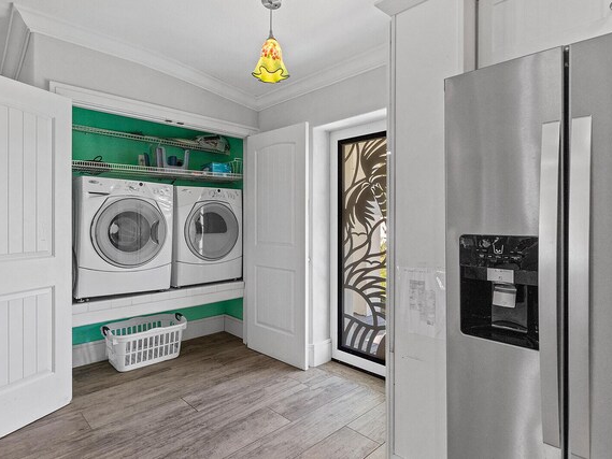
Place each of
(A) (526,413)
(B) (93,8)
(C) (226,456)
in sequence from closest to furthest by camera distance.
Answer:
(A) (526,413) < (C) (226,456) < (B) (93,8)

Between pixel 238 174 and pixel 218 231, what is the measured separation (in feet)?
1.99

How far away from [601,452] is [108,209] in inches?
113

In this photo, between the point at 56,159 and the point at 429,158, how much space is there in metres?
2.18

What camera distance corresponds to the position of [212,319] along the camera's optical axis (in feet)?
12.8

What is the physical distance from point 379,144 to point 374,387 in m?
1.81

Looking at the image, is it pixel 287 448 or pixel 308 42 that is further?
pixel 308 42

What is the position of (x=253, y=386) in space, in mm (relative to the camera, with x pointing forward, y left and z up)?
(2679, 385, -1143)

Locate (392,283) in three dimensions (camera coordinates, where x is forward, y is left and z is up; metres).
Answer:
(1.65, -0.38, -0.24)

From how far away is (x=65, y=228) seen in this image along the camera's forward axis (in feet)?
7.55

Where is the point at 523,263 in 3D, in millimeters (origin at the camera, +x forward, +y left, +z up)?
(1111, -644, -102)

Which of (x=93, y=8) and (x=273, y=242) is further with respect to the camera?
(x=273, y=242)

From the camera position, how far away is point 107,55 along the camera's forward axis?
2630 millimetres

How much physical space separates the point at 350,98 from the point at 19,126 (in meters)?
2.15

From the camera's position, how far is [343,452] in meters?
1.94

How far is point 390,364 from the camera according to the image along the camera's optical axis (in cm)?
167

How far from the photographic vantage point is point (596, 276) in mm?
985

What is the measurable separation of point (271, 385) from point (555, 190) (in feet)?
7.51

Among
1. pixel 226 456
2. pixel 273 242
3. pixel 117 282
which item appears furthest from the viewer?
pixel 273 242

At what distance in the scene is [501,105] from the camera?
115 cm

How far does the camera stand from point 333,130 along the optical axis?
315 cm

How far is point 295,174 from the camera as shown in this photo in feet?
9.82

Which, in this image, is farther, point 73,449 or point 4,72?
point 4,72
